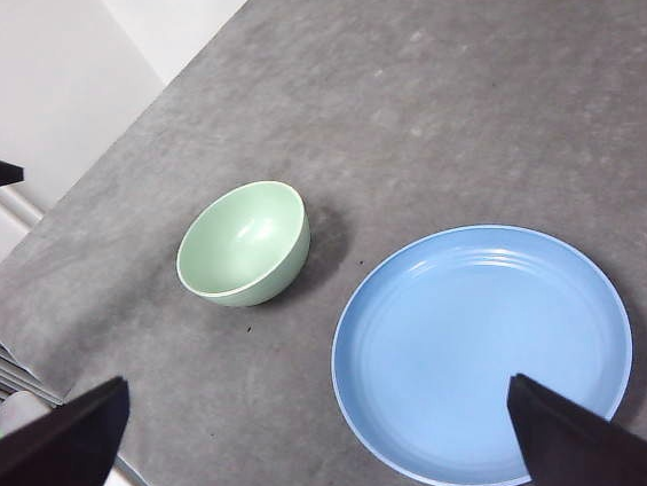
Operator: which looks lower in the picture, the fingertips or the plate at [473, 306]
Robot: In the picture, the fingertips appear lower than the plate at [473, 306].
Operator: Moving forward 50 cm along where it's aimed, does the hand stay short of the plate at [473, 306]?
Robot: No
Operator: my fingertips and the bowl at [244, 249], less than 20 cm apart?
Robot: No
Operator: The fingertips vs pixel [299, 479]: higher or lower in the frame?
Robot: The fingertips are higher in the frame.
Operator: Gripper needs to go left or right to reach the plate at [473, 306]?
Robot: Right, as far as I can tell.
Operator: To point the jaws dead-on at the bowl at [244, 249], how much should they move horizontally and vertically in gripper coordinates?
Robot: Shift 7.8 cm left and 10.6 cm down.
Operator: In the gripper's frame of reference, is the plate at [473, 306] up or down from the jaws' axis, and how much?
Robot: Move 9.8 cm down.
